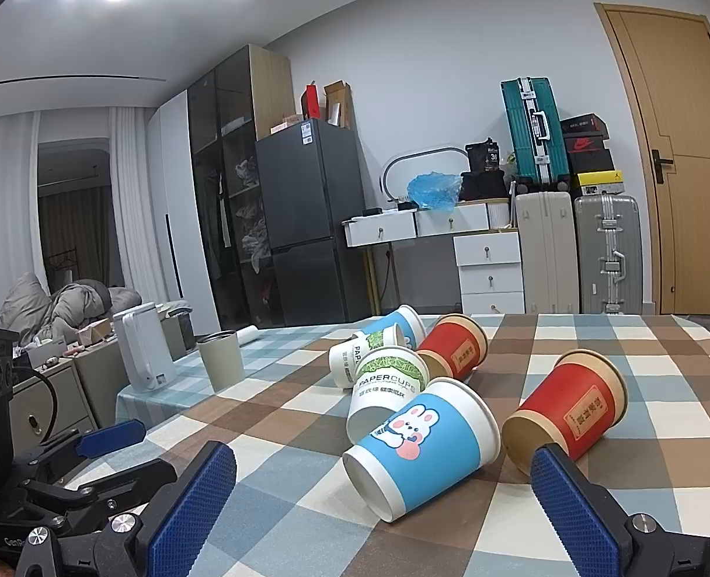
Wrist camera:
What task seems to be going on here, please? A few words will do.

Picking up or sorting paper cups

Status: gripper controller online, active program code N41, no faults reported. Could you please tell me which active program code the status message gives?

The active program code is N41.

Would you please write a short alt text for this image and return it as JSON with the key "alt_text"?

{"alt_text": "Blue-padded gripper jaws facing blue, red and white paper cups on a checkered tablecloth in a home interior"}

What's the z-distance of the red cup at (571,406) from the camera?

19.4 cm.

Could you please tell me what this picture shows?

Several colourful paper cups lie on a checkered tablecloth in front of a robotic gripper, with a dark fridge, drawers and stacked suitcases in the room behind.

